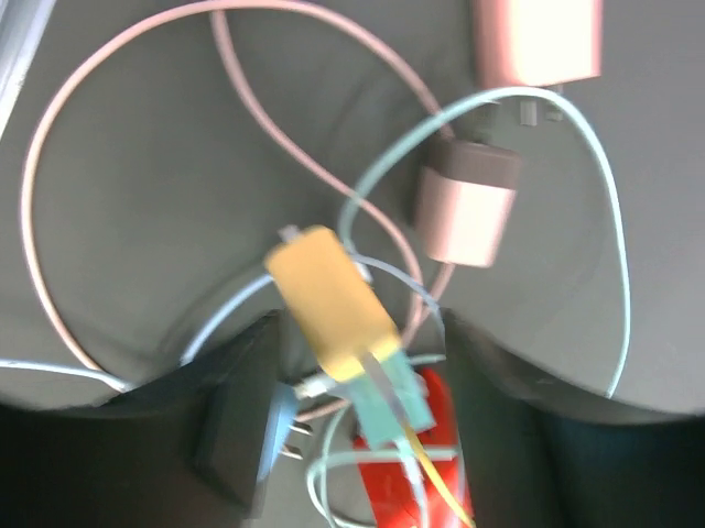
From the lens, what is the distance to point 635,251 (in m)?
0.233

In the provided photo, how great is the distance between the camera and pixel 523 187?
20.5 cm

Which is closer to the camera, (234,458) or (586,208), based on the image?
(234,458)

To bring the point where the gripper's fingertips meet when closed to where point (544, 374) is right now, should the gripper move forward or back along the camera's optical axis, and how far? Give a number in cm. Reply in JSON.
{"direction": "back", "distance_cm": 6.0}

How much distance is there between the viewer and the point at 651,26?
194 millimetres

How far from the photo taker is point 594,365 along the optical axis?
0.254 meters

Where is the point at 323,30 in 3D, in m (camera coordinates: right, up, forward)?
(-0.013, 0.090, 0.163)

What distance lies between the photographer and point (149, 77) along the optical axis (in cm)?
15.5

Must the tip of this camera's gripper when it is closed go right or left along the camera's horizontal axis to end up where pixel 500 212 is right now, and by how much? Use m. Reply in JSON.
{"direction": "right", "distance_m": 0.052}

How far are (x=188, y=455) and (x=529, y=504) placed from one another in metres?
0.056

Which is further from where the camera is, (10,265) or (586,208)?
(586,208)

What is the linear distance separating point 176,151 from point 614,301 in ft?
0.777

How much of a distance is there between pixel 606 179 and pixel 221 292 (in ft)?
0.635

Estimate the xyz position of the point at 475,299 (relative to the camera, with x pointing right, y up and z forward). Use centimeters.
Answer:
(6.0, -1.8, 21.9)

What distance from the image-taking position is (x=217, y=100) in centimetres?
16.2

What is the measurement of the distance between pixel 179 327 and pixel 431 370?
12.4 cm

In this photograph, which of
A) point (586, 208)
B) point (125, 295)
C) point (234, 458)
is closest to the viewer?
point (234, 458)

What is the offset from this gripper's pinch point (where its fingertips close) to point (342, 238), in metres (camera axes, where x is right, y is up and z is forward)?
(-0.008, 0.031, 0.041)

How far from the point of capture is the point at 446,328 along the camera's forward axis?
130 millimetres

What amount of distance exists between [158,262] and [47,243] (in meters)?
0.040

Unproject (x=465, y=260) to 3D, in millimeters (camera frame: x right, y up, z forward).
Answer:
(41, 2, 164)

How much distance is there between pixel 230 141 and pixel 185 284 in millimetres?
63

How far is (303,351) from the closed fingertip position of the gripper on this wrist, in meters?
0.066

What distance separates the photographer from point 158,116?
0.523 feet

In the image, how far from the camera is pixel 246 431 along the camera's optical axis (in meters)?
0.099

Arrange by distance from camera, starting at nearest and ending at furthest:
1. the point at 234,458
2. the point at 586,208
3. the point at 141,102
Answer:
the point at 234,458, the point at 141,102, the point at 586,208
